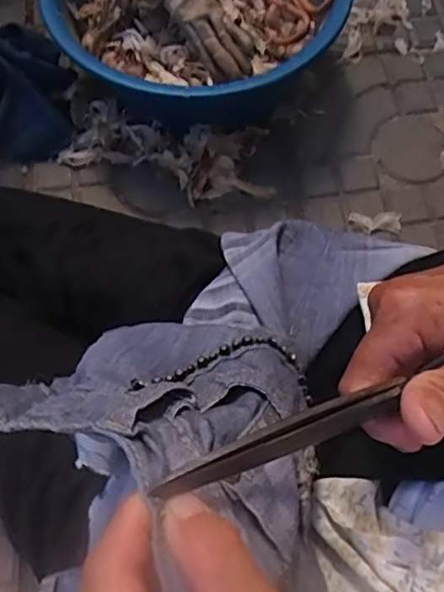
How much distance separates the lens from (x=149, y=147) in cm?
66.6

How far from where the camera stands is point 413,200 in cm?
65.8

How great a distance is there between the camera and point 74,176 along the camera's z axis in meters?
0.689

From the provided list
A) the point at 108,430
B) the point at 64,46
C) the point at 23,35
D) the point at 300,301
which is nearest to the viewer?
the point at 108,430

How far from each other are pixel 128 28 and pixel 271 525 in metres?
0.585

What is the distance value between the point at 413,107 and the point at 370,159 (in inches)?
3.43

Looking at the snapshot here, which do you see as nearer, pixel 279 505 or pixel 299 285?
pixel 279 505

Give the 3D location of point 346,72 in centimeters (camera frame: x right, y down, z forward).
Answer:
(15.6, -28.2, 71.5)

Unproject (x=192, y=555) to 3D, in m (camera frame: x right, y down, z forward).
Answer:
(-0.009, 0.084, 0.198)

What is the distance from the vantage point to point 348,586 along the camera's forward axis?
0.303 m

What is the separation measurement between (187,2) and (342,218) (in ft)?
0.941

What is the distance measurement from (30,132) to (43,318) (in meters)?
0.302

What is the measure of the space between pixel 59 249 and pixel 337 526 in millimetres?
307

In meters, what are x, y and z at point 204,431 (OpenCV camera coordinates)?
(-0.007, 0.056, 0.247)

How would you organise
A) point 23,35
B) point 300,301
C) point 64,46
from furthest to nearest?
point 23,35
point 64,46
point 300,301

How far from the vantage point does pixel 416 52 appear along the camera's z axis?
713 mm

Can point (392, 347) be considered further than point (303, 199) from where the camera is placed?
No

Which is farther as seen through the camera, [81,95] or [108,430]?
[81,95]

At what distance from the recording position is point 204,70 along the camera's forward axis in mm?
623

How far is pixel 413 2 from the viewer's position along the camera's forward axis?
730 millimetres

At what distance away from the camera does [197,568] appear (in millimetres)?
195

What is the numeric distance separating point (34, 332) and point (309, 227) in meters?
0.224

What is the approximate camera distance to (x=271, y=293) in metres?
0.378
